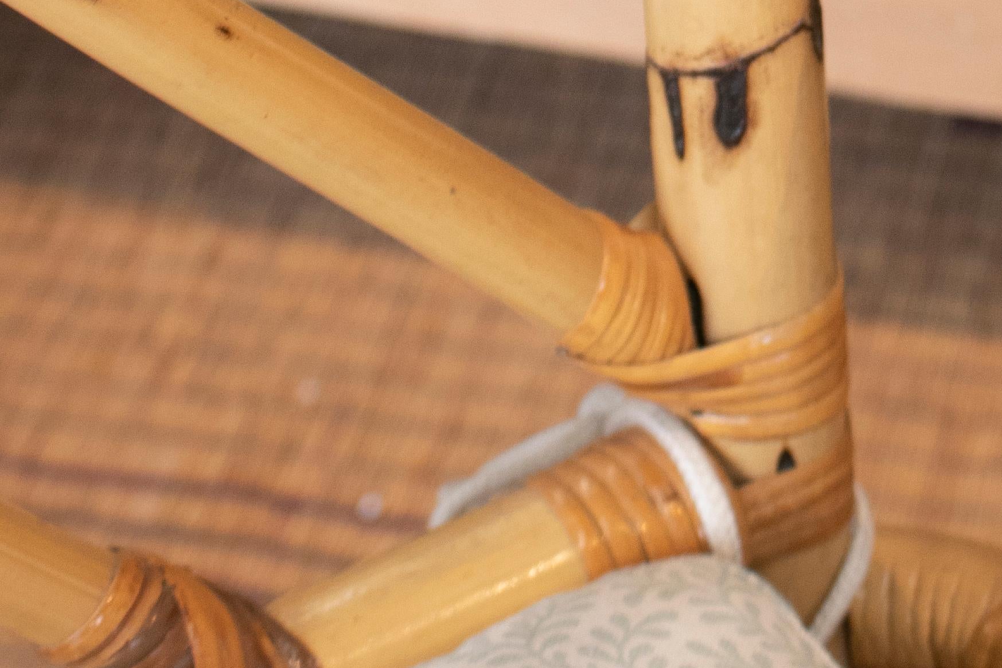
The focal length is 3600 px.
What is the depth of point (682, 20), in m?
0.71
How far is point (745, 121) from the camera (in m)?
0.72
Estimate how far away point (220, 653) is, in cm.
69.1
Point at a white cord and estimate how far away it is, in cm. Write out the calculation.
Pixel: (685, 464)
Edges: (504, 449), (870, 557)
Span in pixels = √((870 - 504)² + (557 - 449)²) = 382 px
Real span ≈ 8.0 cm
Distance from the camera = focal length × real span / span in pixels = 3600 × 8.0 / 382 = 75.4 cm
